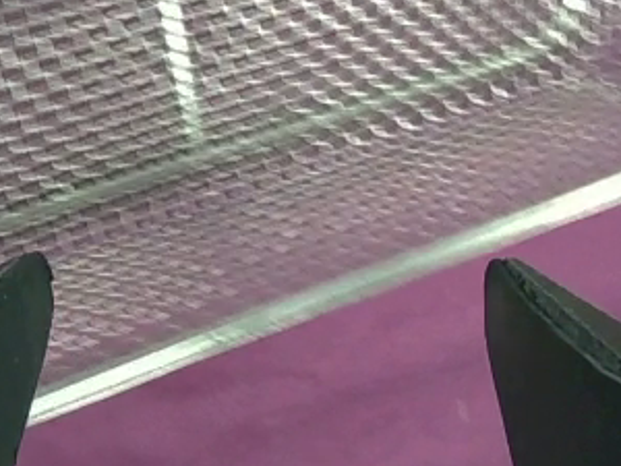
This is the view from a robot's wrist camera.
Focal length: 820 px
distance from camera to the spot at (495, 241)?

Approx. 24.0 centimetres

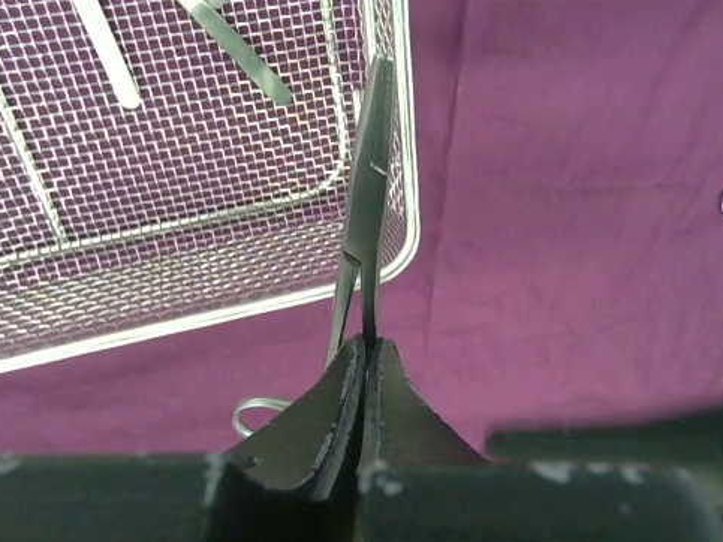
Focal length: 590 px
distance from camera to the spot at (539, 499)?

Approx. 3.1 centimetres

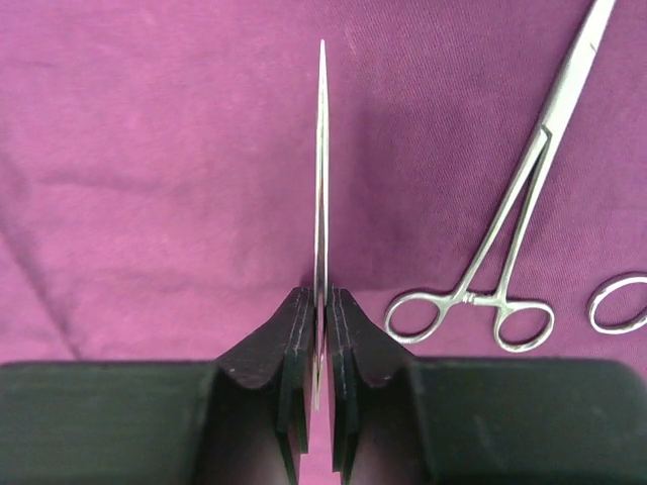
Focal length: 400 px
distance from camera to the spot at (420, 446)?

Approx. 3.6 centimetres

